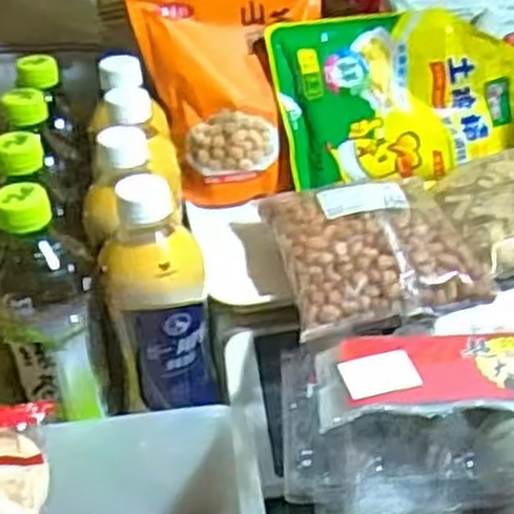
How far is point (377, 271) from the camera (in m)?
0.550
